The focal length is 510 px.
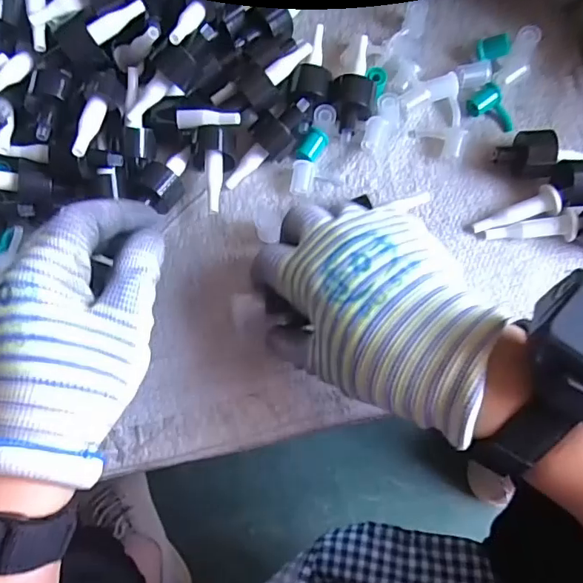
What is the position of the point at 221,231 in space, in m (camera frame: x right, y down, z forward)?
(-0.049, -0.042, 0.356)

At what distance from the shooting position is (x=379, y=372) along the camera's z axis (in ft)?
0.779

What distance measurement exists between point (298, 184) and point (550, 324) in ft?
0.670

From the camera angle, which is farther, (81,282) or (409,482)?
(409,482)

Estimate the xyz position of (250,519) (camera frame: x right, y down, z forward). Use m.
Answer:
(-0.055, 0.304, 0.677)

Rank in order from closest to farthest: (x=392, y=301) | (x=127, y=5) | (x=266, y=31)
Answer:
(x=392, y=301) → (x=127, y=5) → (x=266, y=31)

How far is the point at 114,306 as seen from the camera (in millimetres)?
251

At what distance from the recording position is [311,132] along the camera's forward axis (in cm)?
35.7

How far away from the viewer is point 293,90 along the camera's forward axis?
353 mm

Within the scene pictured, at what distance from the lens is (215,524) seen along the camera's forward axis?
2.184 ft

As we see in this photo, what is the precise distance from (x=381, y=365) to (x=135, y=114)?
23.5 cm

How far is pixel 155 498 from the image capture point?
0.679 meters

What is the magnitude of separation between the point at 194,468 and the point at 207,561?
0.118 meters

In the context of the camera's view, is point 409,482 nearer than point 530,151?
No

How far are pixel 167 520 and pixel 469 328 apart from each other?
0.584 meters

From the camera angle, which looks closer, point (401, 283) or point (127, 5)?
point (401, 283)

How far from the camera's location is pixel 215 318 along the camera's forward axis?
1.128ft

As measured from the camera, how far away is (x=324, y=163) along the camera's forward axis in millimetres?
364

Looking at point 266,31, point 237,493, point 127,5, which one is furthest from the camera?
point 237,493

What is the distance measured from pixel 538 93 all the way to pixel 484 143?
0.189 ft

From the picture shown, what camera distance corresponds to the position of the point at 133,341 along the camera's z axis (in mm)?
249

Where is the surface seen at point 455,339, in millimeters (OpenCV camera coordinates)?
(72, 21, 225)

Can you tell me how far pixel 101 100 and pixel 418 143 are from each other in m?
0.214
